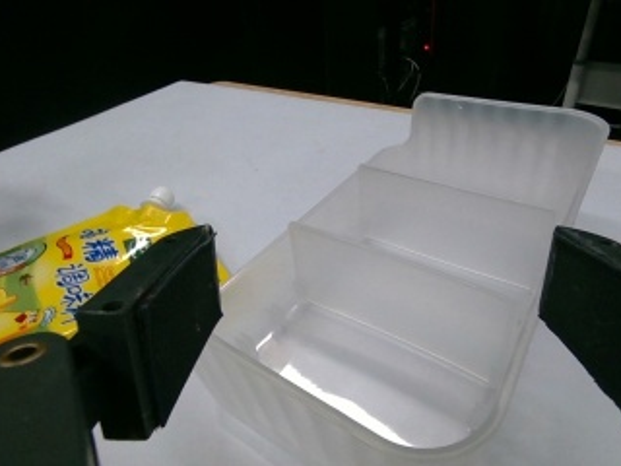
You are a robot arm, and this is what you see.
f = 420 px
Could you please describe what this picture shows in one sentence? A translucent plastic container with dividers sits on a white table between two black gripper fingers, with a yellow pouch with a white cap to the left.
What is the depth separation between point (251, 389) and the bin at (418, 292), the farther of the two? (in centimeters) 5.1 cm
What's the depth of point (150, 140) in this frame? (in centimeters) 52.3 cm
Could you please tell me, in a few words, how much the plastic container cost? Sorry, the photo can't tell me.
I want to know how far point (466, 381) is from point (146, 329). (in centimeters) 18.7 cm
How long would a straight line from the bin at (418, 292) to the pouch at (28, 282) be? (in centimeters) 26.6 cm
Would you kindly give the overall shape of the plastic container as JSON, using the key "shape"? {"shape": "rectangular with rounded corners"}
